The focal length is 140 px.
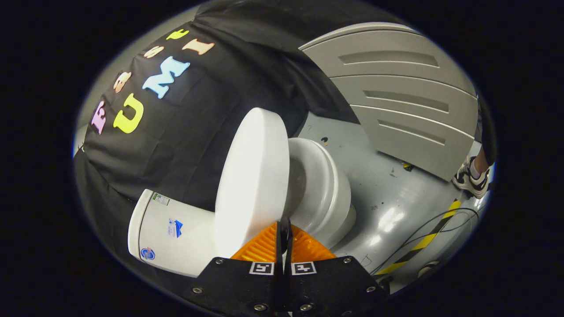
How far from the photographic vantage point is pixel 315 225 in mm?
194

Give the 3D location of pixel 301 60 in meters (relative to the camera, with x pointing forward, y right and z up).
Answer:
(0.682, 0.096, 0.750)

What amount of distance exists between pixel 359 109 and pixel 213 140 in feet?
2.903

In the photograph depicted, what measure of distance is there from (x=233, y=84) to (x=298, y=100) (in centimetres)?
50.6

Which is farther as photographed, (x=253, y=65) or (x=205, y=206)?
(x=205, y=206)

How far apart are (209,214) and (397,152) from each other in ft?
2.270

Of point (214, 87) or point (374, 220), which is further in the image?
point (214, 87)

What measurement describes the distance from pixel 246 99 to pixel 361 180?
2.959 feet

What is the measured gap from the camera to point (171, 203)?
351 mm

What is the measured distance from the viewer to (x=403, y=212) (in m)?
0.331

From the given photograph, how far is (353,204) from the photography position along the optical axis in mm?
481

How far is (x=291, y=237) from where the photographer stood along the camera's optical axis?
0.341 feet

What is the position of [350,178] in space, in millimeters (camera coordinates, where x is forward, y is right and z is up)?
(552, 266, -69)

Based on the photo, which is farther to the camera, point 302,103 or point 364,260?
point 302,103

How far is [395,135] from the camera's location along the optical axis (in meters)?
0.317

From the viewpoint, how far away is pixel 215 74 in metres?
0.723

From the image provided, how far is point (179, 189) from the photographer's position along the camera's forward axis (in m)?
0.850
